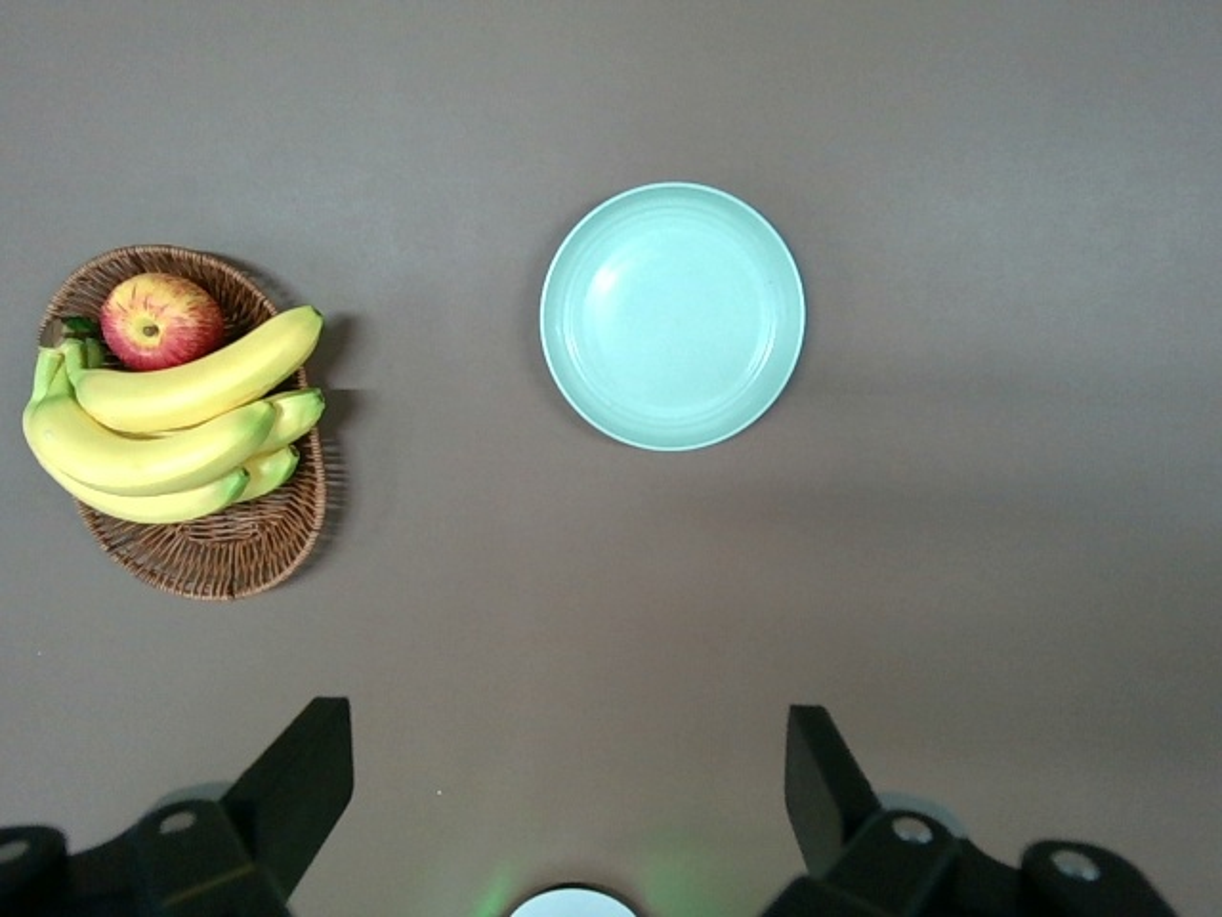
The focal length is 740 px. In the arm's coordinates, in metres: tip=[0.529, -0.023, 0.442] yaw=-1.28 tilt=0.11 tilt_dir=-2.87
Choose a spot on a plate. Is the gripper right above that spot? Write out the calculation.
Plate: pixel (673, 314)
Going straight down, the gripper lands at: (604, 435)
Error right in the picture ≈ 0.056 m
Error up in the picture ≈ 0.095 m
Picture right, in the arm's axes = (cos(yaw), sin(yaw)) = (cos(-1.28), sin(-1.28)) = (0.287, -0.958)
Picture up, in the arm's axes = (-sin(yaw), cos(yaw)) = (0.958, 0.287)
Move = error right × picture right + error up × picture up = 0.056 × (0.287, -0.958) + 0.095 × (0.958, 0.287) = (0.107, -0.026) m
Target = tip + move = (0.529, -0.023) + (0.107, -0.026) = (0.636, -0.049) m
Length of the move = √(0.107² + (-0.026)²) = 0.110 m
Lined up (within 0.02 m)? 0.110 ≥ 0.02, so no
